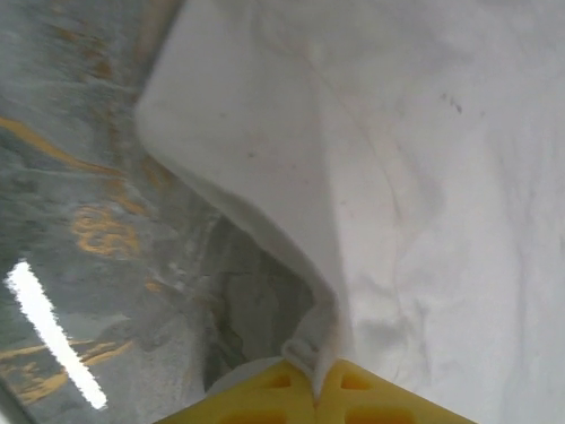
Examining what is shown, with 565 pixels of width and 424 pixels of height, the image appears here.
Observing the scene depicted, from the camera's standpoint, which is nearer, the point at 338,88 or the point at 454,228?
the point at 338,88

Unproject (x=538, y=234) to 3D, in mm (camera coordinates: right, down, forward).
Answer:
(143, 13, 239)

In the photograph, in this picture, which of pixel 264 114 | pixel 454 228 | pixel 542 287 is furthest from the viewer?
pixel 542 287

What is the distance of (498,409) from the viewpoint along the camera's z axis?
29.2cm

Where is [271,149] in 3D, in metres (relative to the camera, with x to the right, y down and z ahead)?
(-0.004, -0.023, 0.164)

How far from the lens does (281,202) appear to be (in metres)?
0.17

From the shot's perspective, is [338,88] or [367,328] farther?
[367,328]

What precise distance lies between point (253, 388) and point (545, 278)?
24.2cm

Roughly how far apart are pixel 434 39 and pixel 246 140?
0.279 ft

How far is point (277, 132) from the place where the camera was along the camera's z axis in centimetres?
16.3

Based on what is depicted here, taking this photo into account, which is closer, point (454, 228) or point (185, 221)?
point (185, 221)

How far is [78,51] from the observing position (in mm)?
134

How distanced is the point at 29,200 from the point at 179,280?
0.06 metres

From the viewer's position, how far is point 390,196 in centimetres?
19.1

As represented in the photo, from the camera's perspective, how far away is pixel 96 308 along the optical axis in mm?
164

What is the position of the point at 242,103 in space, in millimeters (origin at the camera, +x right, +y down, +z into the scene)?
(-14, -37, 155)

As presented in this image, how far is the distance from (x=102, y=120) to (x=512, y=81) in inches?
6.70

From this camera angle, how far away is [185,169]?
156 millimetres

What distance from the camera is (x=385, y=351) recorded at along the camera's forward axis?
0.748 feet

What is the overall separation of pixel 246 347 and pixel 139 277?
0.06 metres

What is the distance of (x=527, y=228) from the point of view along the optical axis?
233 millimetres

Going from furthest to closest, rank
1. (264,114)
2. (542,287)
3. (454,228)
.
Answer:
(542,287), (454,228), (264,114)
